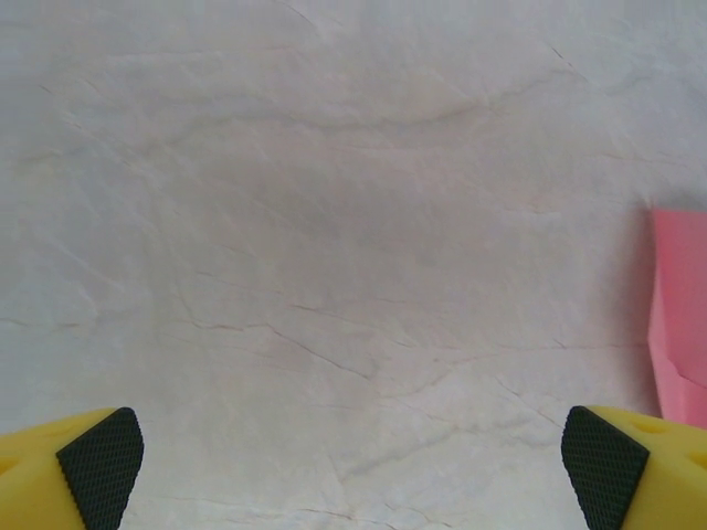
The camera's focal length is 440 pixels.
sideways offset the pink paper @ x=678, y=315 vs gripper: 0.201 metres to the right
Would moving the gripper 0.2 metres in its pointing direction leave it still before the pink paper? No
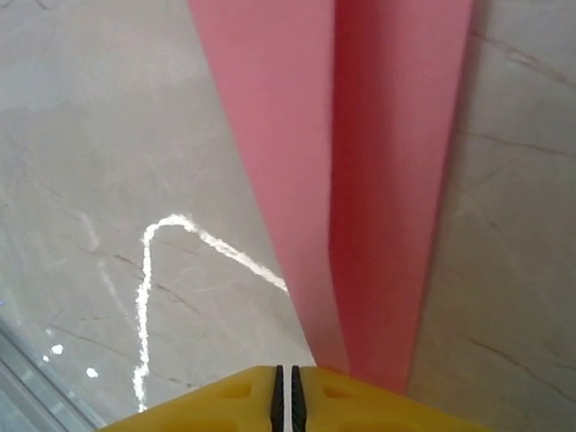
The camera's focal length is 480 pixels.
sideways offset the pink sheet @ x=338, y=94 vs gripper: 0.008 metres to the right
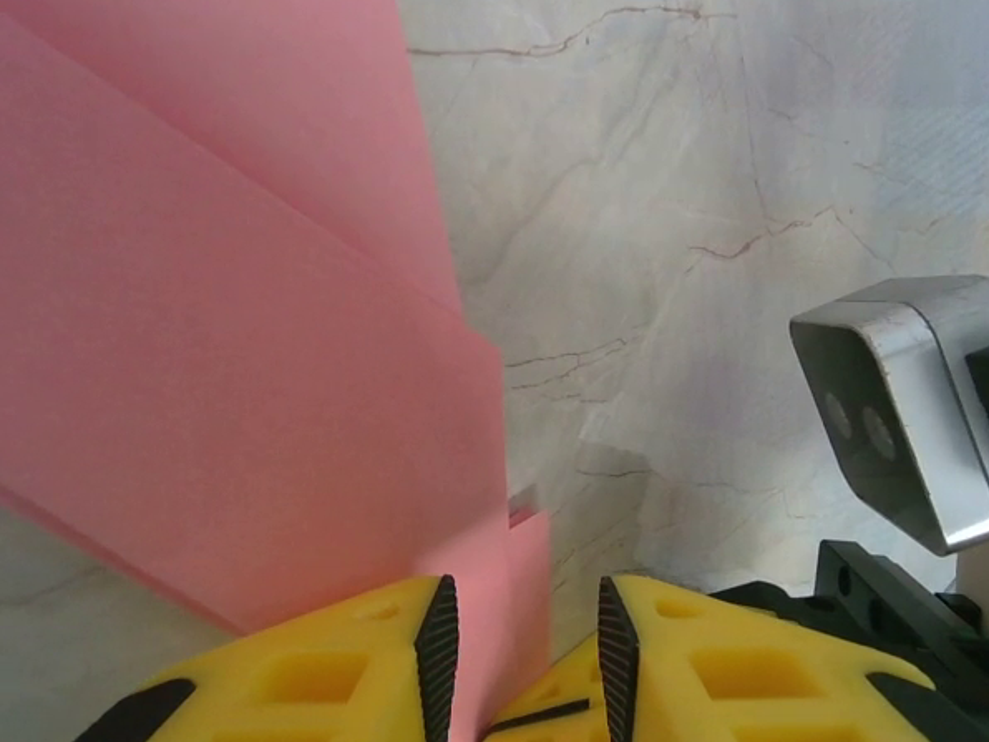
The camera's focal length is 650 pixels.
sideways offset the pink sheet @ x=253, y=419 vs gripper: 0.034 metres to the left
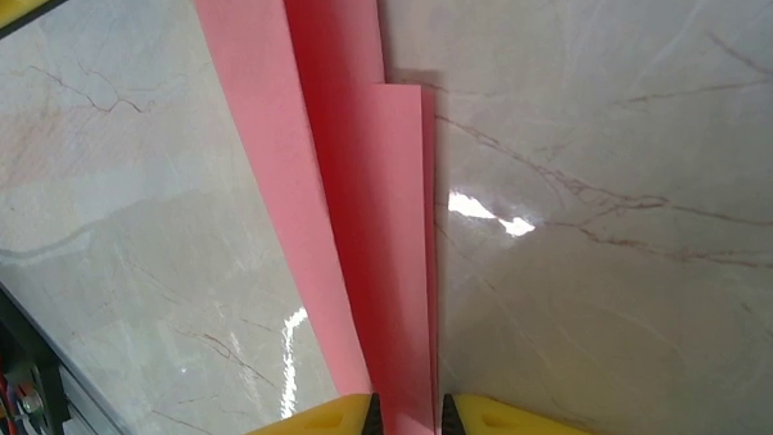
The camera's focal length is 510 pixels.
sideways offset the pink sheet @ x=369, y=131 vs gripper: 0.007 metres to the left
